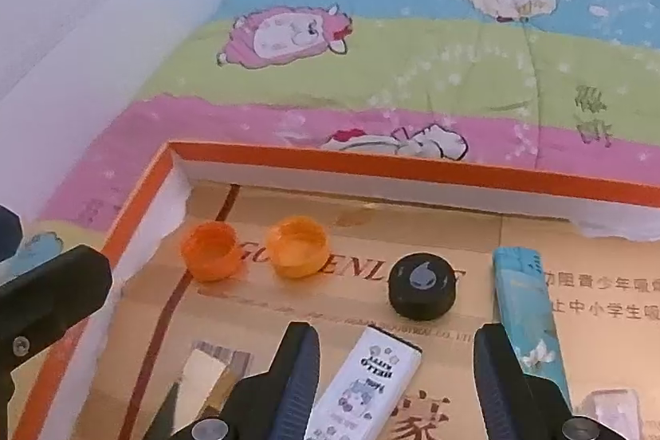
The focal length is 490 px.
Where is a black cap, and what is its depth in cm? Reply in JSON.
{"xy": [426, 287], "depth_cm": 20.7}
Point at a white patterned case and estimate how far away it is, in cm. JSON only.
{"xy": [358, 417], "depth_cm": 17.0}
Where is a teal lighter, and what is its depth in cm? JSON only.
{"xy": [525, 309], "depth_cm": 19.6}
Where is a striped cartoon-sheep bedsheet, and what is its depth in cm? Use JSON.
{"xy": [489, 38], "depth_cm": 36.3}
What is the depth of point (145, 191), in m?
0.236
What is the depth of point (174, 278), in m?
0.226
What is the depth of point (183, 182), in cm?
26.8
